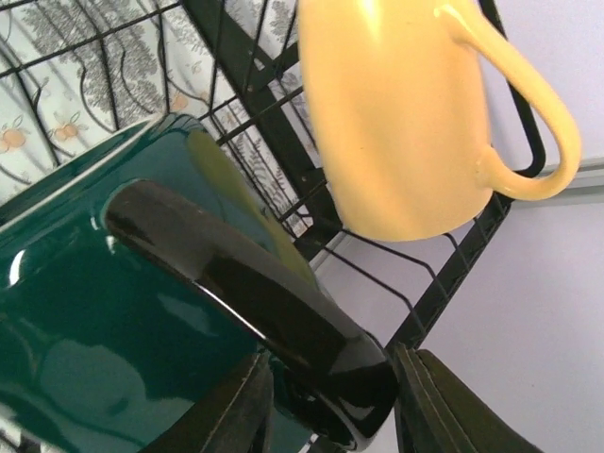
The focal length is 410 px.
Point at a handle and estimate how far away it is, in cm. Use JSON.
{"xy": [339, 377], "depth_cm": 8.3}
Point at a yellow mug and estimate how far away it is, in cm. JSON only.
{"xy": [416, 170], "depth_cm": 16.6}
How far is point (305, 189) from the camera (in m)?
0.421
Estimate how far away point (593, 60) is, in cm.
30.9
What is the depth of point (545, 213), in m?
0.378
